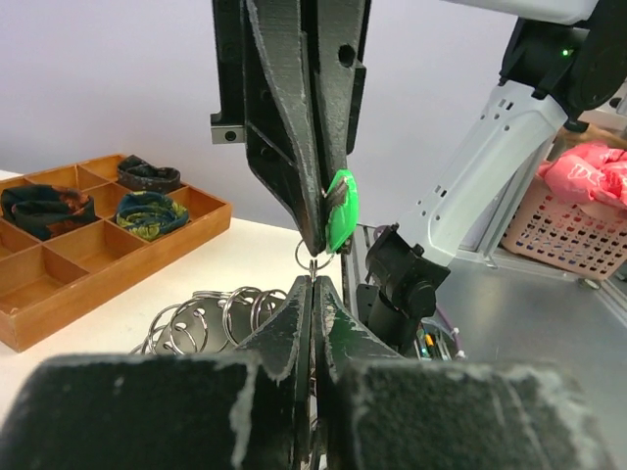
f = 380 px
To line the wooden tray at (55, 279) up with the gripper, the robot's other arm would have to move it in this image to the right.
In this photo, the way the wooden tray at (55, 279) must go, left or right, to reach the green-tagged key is right.
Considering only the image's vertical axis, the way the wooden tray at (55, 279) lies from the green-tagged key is down.
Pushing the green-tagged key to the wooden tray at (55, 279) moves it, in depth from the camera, farther
